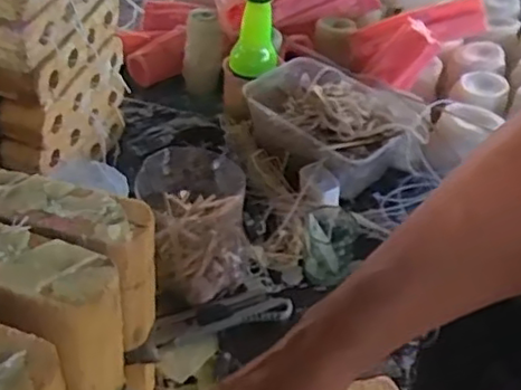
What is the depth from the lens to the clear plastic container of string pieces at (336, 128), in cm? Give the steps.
Edge pixels: (245, 96), (424, 166)
True size across the view ≈ 21.4 cm
Apparent size = sqrt((424 - 245)^2 + (166 - 96)^2) = 192 px
Focal length ≈ 710 px
Depth = focal length * true size / apparent size = 710 * 21.4 / 192 = 79.1 cm
